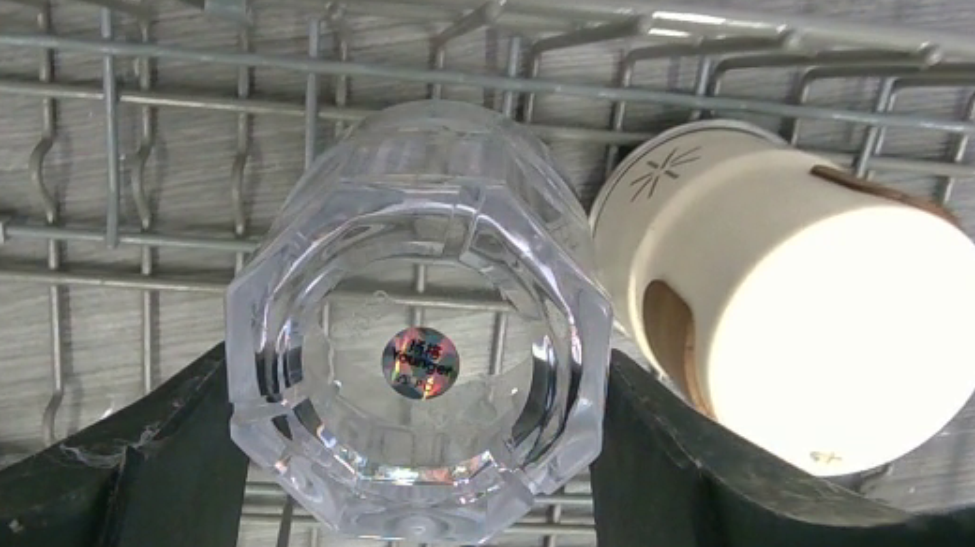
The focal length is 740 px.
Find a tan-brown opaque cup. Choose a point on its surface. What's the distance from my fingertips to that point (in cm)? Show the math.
Where the fingertips would meet: pixel (415, 361), depth: about 14.9 cm
Tan-brown opaque cup: pixel (814, 304), depth: about 15.1 cm
Forward = object depth - fingertip depth = 15.1 - 14.9 = 0.2 cm
Right of the fingertips: about 8.3 cm
Down from the fingertips: about -1.1 cm
Total distance = sqrt(forward^2 + right^2 + down^2) = sqrt(0.2^2 + 8.3^2 + (-1.1)^2) = 8.4 cm
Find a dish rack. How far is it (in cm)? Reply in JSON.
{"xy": [74, 130], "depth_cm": 22.1}
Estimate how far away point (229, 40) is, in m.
0.22
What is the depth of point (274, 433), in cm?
12.2
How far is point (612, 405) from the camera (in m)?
0.12
